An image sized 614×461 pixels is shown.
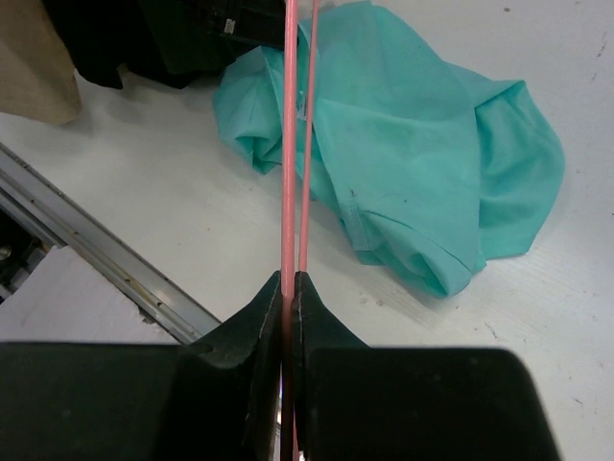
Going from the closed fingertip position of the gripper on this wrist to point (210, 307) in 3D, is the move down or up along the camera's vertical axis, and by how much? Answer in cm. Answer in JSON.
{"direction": "down", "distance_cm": 5.9}

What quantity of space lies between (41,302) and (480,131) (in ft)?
1.731

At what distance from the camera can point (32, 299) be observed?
1.445 ft

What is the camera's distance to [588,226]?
0.351 metres

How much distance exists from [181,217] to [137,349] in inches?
16.68

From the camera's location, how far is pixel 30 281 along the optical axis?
1.471 feet

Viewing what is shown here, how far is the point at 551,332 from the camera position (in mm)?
330

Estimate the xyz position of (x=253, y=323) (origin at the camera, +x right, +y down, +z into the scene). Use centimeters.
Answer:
(-1.3, 2.1, 9.0)

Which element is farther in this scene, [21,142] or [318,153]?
[21,142]

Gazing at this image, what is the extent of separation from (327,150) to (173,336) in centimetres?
24.9

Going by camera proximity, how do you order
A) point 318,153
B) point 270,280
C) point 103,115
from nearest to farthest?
point 270,280, point 318,153, point 103,115

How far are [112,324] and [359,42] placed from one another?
402mm

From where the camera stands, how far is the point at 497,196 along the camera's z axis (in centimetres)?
35.2

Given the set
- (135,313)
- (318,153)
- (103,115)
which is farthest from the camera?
(103,115)

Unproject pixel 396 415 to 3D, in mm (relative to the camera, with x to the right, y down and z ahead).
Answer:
(7, 14, 30)

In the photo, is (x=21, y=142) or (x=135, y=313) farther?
(x=21, y=142)

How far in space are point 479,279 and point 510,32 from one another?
0.966 feet

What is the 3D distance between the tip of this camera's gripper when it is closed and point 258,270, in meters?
0.254

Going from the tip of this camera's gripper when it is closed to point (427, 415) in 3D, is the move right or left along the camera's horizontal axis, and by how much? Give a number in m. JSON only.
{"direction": "right", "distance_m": 0.016}

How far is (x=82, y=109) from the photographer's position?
515 millimetres

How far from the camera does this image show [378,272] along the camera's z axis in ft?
1.229

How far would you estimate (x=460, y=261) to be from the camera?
0.313 m

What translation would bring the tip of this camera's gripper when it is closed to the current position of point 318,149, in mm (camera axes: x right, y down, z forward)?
(17, -97, 201)

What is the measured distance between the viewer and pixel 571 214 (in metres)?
0.357

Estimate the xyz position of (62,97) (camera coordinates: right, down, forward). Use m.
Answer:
(-0.286, -0.162, 0.435)

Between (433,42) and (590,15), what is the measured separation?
0.554 feet

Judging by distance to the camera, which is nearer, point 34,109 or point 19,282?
point 34,109
